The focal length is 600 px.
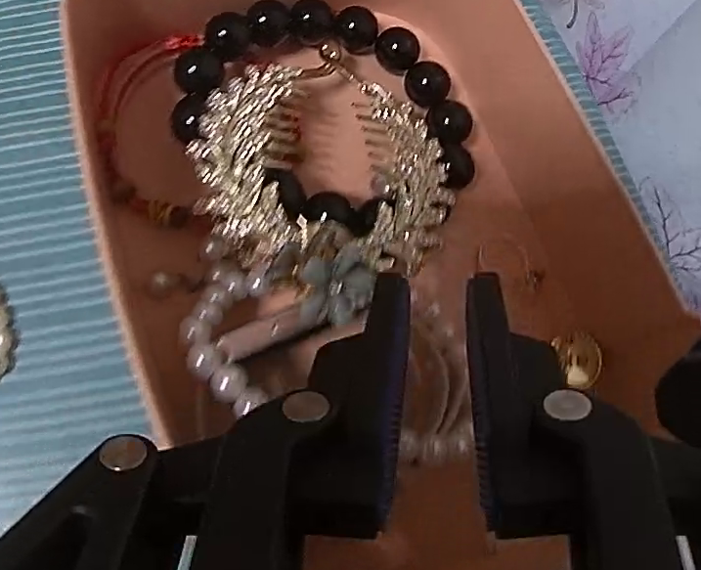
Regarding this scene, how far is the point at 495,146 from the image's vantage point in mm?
194

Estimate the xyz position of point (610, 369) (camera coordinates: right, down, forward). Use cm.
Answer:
(7.9, 2.9, 17.5)

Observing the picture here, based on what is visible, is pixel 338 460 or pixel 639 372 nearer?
pixel 338 460

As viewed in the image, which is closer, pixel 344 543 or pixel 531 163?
pixel 344 543

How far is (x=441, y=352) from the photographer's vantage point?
0.545ft

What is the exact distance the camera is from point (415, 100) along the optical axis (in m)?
0.18

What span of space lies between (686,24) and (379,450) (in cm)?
30.1

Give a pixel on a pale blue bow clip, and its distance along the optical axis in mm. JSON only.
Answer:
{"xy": [339, 285], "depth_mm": 144}

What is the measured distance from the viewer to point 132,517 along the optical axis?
71 mm

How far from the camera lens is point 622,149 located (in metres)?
0.33

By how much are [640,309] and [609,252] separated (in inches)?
0.75

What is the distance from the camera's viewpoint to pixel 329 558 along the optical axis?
0.15m

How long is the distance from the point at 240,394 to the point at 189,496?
0.176 ft

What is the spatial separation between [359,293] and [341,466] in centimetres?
6.7

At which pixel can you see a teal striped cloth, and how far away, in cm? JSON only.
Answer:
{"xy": [17, 1], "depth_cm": 17.1}

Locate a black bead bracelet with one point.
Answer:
[427,79]

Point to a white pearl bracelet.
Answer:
[212, 353]

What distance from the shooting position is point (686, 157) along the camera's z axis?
297mm

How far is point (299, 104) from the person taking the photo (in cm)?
18.2

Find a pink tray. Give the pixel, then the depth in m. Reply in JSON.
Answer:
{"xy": [553, 163], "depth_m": 0.170}

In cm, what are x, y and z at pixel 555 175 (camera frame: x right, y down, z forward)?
(6.2, -3.2, 17.1)

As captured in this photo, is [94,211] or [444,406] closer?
[94,211]

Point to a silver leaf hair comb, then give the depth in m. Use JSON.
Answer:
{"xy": [251, 138], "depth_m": 0.150}
